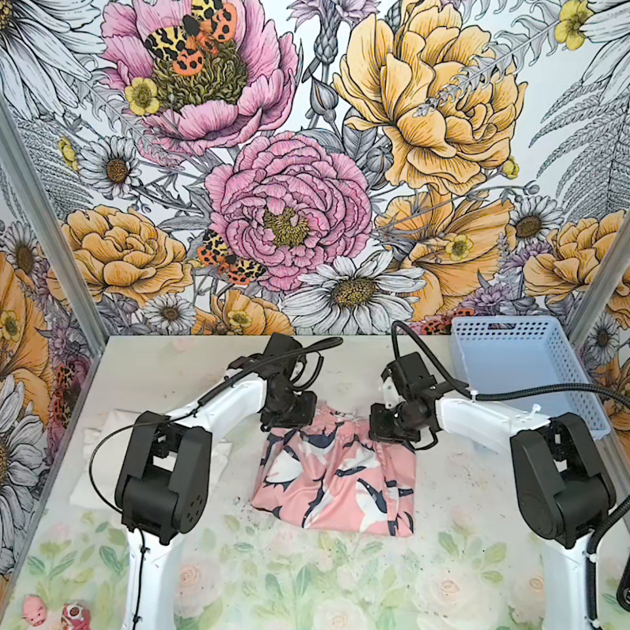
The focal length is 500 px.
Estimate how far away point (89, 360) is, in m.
1.241
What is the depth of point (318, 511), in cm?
91.4
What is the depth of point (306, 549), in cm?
89.9
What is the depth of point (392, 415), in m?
0.906
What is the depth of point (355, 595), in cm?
84.7
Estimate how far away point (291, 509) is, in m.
0.910
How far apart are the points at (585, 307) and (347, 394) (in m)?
0.613
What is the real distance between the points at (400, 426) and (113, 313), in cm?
76.9
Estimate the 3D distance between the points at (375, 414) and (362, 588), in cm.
30.5
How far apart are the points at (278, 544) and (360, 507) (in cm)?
16.4
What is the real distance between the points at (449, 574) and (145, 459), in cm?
57.9
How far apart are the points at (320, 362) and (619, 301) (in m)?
0.716
